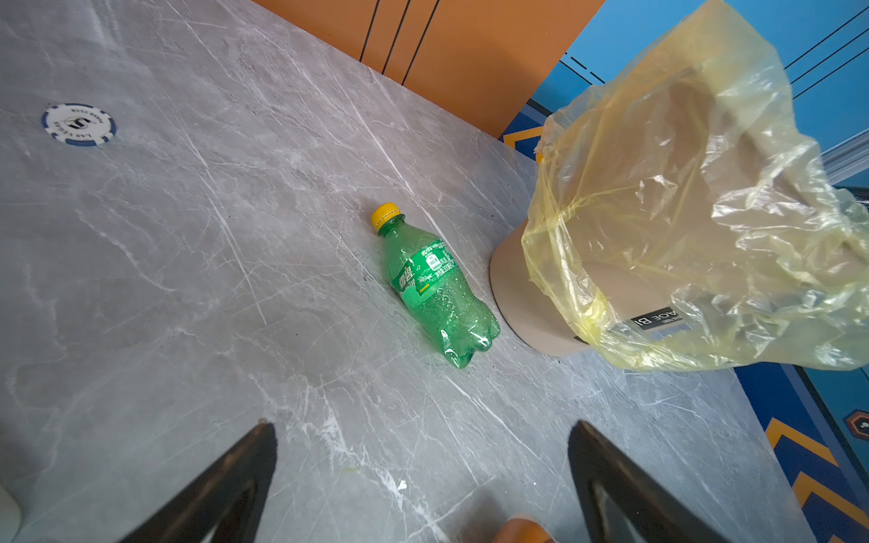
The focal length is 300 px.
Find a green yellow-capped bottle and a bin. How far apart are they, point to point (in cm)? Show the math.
Green yellow-capped bottle: pixel (435, 286), depth ≈ 26.6 cm
Bin: pixel (527, 301), depth ≈ 32.8 cm
Difference across the image ≈ 10.3 cm
Depth difference = 32.8 − 26.6 = 6.2 cm
Total distance = √(difference across the image² + depth difference²) = √(10.3² + 6.2²) = 12.0 cm
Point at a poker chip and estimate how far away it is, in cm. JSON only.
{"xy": [78, 124], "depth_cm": 24.0}
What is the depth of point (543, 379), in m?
0.352
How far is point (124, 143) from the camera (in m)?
0.252
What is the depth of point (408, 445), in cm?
25.0
